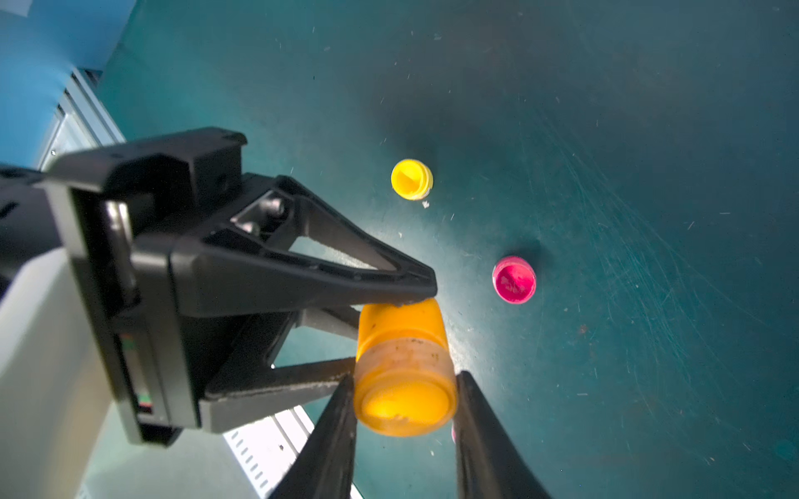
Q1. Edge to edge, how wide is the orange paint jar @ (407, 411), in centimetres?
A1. 3

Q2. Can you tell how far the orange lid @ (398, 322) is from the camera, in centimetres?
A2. 11

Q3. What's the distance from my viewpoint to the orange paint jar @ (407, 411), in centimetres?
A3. 9

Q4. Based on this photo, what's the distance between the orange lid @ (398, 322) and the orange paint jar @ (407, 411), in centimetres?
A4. 3

